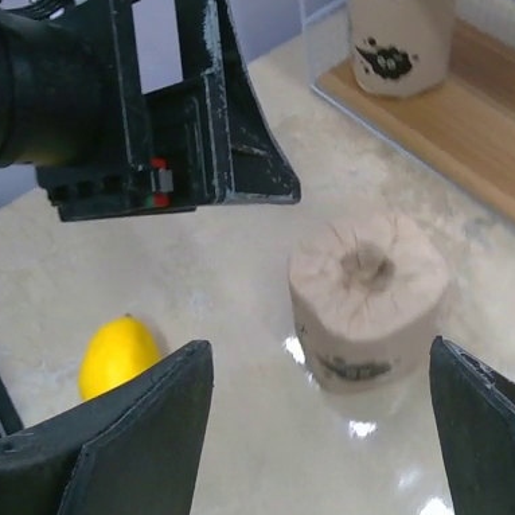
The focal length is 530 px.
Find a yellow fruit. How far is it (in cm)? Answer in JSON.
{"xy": [123, 347], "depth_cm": 41.1}
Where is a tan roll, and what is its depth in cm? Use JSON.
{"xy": [369, 279], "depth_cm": 36.0}
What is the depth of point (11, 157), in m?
0.196
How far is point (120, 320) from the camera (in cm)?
43.2
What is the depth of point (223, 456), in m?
0.414
